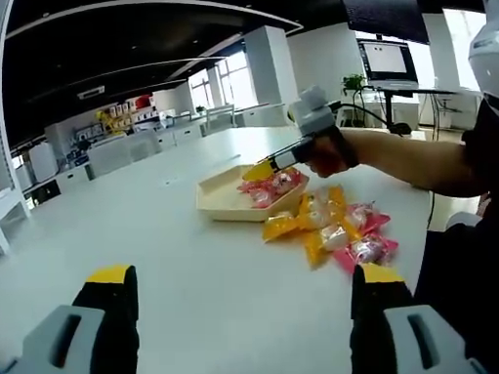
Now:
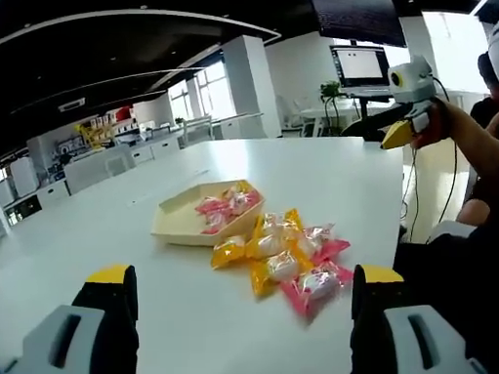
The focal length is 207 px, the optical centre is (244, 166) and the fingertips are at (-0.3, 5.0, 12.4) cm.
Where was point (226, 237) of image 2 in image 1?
[276, 211]
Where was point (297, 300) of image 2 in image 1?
[351, 265]
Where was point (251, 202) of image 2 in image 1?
[295, 181]
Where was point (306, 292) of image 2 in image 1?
[359, 257]
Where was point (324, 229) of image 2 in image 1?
[367, 205]
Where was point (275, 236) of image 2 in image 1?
[323, 211]
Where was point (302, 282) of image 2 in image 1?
[355, 249]
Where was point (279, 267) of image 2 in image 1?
[332, 236]
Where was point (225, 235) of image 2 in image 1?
[275, 210]
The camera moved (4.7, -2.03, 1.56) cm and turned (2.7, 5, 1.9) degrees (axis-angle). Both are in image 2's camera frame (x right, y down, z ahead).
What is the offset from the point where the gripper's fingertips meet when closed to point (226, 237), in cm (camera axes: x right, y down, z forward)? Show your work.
In image 1: (276, 211)
Lens distortion: small
Without the rotation = (276, 211) rotated by (-2.7, -5, -1.9) degrees = (260, 220)
Shift in x = 260 − 226 = 34 px
Pixels from centre = 260 − 244 = 16 px
Depth = (focal length × move right − pixels from centre × move ahead) ÷ shift = (207 × 4.7 − 16 × 1.56) ÷ 34 = (972.9 − 24.96) ÷ 34 = 947.94 ÷ 34 = 27.9 cm
Right of the camera ≈ -2.6 cm
Down from the camera ≈ 10.1 cm
Offset = (right, down, depth) − fingertips = (-2.6, 10.1, 27.9) − (-0.3, 5.0, 12.4) = (-2.3, 5.1, 15.5) cm
Would closing now pinch that exact spot? no
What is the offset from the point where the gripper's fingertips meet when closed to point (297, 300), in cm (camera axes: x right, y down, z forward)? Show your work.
In image 1: (351, 265)
Lens distortion: too large to triangulate
Depth by eye ≈ 15.5 cm
Right of the camera ≈ 4.8 cm
Down from the camera ≈ 12.3 cm
Offset = (right, down, depth) − fingertips = (4.8, 12.3, 15.5) − (-0.3, 5.0, 12.4) = (5.1, 7.3, 3.1) cm
Would closing now pinch that exact spot? no
